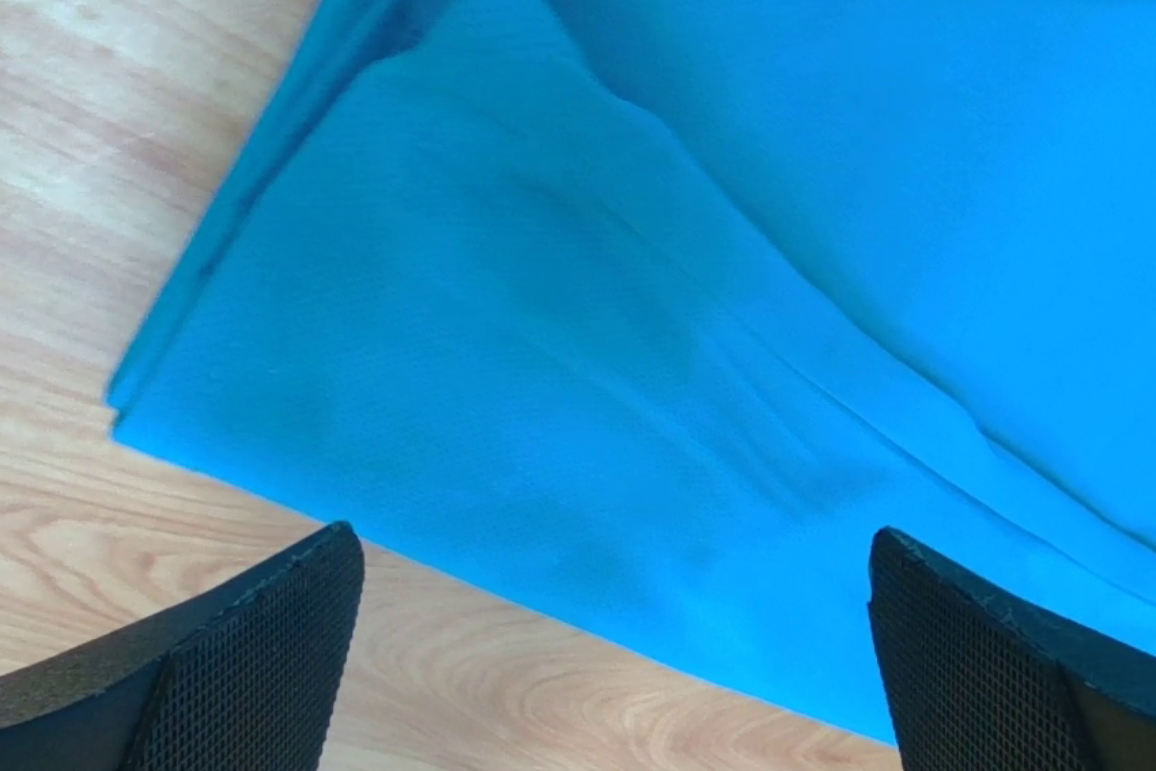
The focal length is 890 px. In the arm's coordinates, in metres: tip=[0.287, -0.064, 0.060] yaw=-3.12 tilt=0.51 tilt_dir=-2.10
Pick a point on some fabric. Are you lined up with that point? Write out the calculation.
Fabric: at (747, 245)
Where the gripper would land: (544, 415)
Error right in the picture ≈ 0.045 m
Error up in the picture ≈ 0.036 m
Picture right, in the arm's axes = (cos(yaw), sin(yaw)) = (cos(-3.12), sin(-3.12)) = (-1.000, -0.022)
Picture up, in the arm's axes = (-sin(yaw), cos(yaw)) = (0.022, -1.000)
Move = error right × picture right + error up × picture up = 0.045 × (-1.000, -0.022) + 0.036 × (0.022, -1.000) = (-0.044, -0.037) m
Goal = tip + move = (0.287, -0.064) + (-0.044, -0.037) = (0.243, -0.101) m
Distance to move = √((-0.044)² + (-0.037)²) = 0.057 m
Lined up (within 0.02 m)? 0.057 ≥ 0.02, so no
